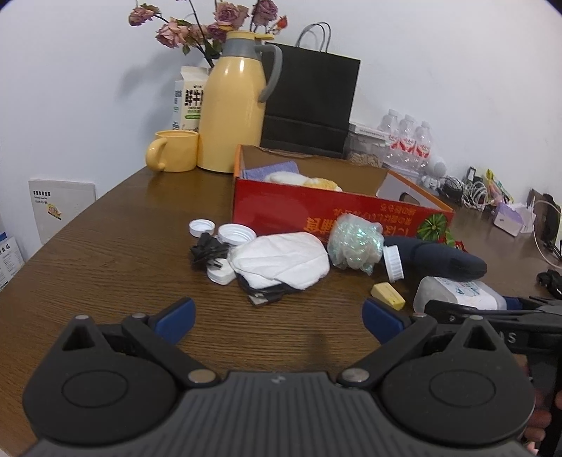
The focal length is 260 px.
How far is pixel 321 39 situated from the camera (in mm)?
604

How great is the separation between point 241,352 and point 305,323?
6.0 cm

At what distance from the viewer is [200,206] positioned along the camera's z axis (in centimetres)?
37.0

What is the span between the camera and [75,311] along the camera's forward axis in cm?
16.0

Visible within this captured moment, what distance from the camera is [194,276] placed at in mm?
233

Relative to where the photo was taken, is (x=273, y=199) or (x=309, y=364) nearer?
(x=309, y=364)

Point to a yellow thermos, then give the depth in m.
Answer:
(234, 102), 0.465 m

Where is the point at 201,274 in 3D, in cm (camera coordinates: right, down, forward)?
(-7.4, 3.7, 23.8)

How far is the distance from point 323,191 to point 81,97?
0.916 meters

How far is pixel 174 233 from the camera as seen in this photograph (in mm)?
294

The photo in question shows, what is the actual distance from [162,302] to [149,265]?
0.056m

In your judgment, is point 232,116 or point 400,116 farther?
point 400,116

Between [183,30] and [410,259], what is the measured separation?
0.610m

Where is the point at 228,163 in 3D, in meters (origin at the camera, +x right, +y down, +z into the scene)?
(-0.106, -0.147, 0.518)

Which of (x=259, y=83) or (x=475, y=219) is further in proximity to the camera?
(x=475, y=219)

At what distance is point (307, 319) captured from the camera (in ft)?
0.686

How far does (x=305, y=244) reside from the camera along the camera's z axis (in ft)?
0.916

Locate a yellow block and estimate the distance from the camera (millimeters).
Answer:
(388, 294), 234 millimeters

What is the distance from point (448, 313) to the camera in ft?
0.539

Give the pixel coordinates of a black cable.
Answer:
[207,251]
